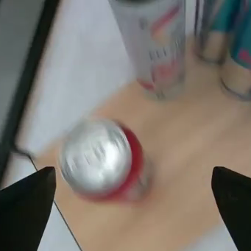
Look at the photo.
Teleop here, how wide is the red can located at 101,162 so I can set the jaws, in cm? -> 6.1 centimetres.
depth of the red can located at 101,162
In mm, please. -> 162 millimetres.
